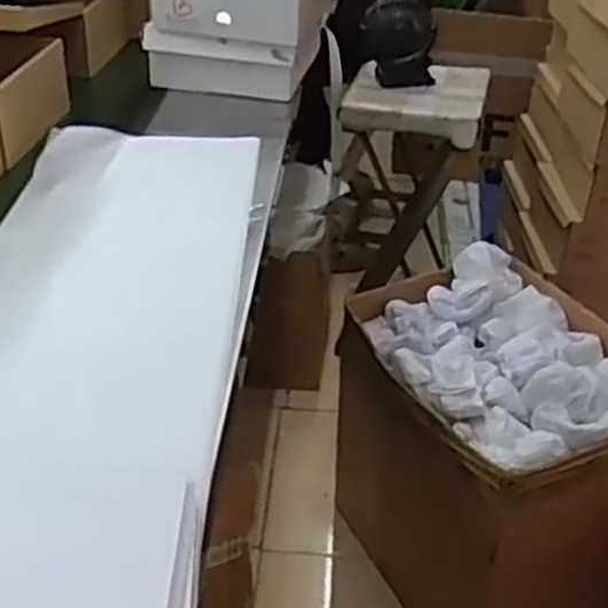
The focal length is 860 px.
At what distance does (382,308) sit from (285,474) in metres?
0.486

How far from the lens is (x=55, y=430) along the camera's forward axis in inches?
31.24

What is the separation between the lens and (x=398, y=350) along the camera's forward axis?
4.197 feet

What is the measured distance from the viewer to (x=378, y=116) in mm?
1693

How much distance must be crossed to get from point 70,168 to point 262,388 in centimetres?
72.2

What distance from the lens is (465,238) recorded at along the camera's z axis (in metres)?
2.438

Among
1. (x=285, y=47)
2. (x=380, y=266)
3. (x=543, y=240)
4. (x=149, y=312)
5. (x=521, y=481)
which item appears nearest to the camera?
(x=149, y=312)

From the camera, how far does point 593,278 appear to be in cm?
164.5

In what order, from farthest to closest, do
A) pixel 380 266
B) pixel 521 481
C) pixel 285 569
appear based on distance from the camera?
pixel 380 266, pixel 285 569, pixel 521 481

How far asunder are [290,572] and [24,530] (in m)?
0.888

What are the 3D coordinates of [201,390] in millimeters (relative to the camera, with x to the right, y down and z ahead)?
(-98, 82, 827)

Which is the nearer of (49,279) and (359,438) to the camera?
(49,279)

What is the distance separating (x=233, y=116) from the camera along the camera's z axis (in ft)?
4.790

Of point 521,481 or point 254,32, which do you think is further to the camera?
point 254,32

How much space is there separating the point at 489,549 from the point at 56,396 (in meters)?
0.691

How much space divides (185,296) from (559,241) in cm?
94.4

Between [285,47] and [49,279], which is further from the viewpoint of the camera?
[285,47]

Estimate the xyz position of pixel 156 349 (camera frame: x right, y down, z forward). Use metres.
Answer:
(-0.150, 0.046, 0.878)

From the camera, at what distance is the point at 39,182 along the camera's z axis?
1229 mm

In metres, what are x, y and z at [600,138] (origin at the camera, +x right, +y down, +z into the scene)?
(0.521, -0.290, 1.479)

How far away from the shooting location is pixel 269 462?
175.5 centimetres

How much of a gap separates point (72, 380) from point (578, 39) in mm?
1164

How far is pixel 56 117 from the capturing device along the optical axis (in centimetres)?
138.8
